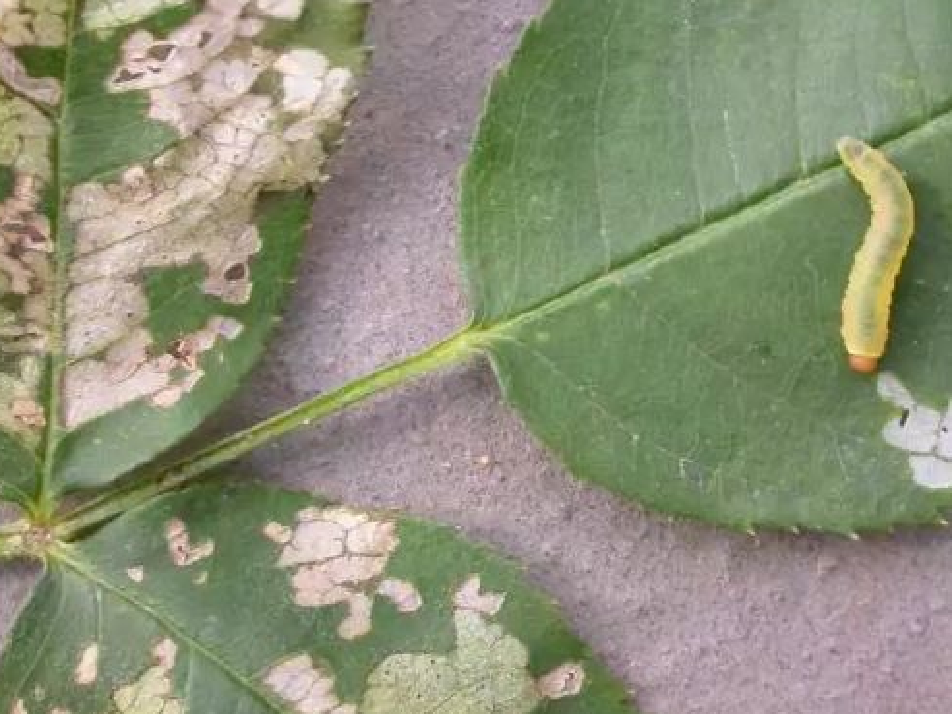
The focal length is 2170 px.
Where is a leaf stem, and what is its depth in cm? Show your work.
Location: (264, 434)
Edge pixels: (55, 531), (476, 337)
Size in the image = √((476 − 55)² + (531 − 337)²) = 464 px
Actual size ≈ 2.8 cm
Distance = focal length × actual size / size in the image = 2170 × 2.8 / 464 = 13.1 cm
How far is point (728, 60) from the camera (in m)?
0.126
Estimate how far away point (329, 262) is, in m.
0.136
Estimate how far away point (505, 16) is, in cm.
13.7
